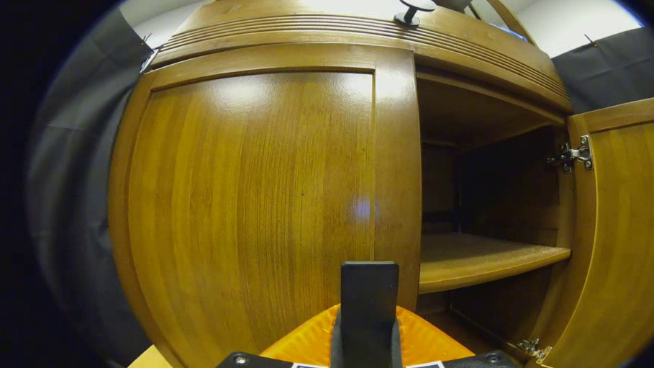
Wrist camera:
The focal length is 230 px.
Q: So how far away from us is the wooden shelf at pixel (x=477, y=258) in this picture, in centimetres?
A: 21.9
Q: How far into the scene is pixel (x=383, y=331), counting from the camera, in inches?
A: 3.7
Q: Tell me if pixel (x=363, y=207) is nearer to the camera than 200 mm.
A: yes
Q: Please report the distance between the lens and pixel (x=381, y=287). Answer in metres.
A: 0.102
